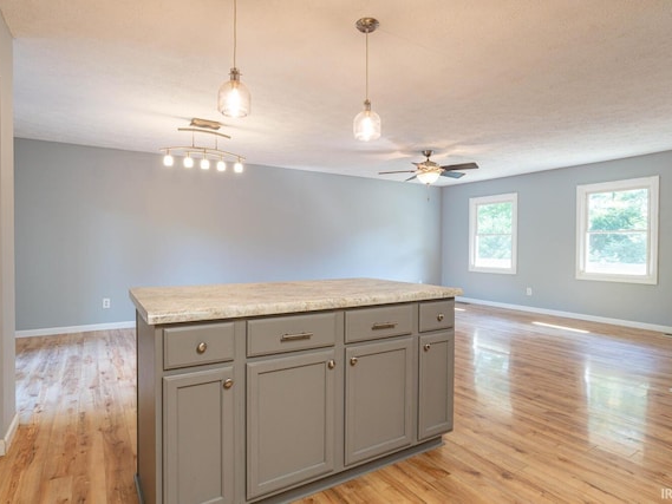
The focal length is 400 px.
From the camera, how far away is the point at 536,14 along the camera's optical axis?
2213 millimetres

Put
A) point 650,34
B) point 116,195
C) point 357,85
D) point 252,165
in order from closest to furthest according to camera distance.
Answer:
1. point 650,34
2. point 357,85
3. point 116,195
4. point 252,165

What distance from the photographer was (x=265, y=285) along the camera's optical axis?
2368mm

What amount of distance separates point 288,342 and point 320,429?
1.50 feet

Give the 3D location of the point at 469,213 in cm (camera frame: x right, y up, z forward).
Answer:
(267, 78, 814)

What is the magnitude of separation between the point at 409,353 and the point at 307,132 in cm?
312

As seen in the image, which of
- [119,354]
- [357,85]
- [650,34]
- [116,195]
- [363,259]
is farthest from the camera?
[363,259]

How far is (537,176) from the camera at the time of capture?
22.7 ft

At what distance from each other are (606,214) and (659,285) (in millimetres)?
1207

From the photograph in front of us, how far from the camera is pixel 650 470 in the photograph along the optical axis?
2.16 metres

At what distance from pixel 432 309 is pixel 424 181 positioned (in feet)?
10.3

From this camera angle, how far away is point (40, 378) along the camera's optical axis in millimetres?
3458

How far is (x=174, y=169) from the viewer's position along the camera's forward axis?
5688 mm

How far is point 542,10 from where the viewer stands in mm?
2168

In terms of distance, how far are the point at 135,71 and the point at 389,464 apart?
3.11 m

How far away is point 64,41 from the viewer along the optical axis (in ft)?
8.10

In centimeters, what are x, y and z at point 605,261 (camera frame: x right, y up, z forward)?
(404, -14, 615)

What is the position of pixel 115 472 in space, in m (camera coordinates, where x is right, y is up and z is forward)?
(-1.15, -1.15, 2.05)

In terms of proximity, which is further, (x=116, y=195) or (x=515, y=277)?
(x=515, y=277)

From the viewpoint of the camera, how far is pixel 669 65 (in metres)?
2.85

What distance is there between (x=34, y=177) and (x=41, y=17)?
333cm

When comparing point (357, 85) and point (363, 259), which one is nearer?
point (357, 85)

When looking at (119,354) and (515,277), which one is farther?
(515,277)
